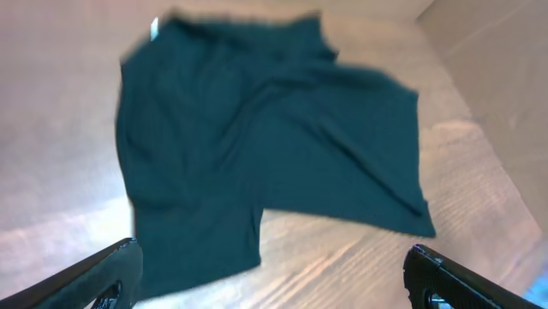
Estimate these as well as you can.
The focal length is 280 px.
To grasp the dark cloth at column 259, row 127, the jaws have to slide left.
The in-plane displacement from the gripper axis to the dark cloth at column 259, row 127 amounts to 0.027 metres to the left and 0.091 metres down.
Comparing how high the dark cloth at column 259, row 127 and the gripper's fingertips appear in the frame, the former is higher.
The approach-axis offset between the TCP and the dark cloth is 0.368 metres.
